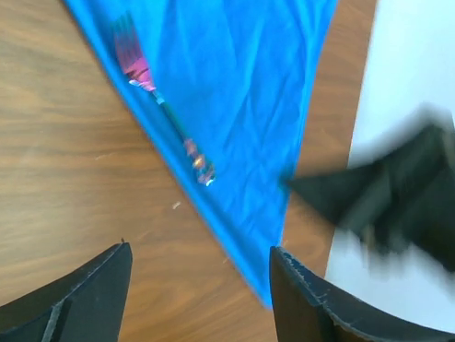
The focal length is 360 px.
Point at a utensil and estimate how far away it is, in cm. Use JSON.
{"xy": [132, 59], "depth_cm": 32.1}
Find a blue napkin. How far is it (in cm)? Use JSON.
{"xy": [232, 38], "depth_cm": 39.6}
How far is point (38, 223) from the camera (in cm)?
30.2
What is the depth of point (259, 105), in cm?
45.0
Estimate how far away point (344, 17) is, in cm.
53.6
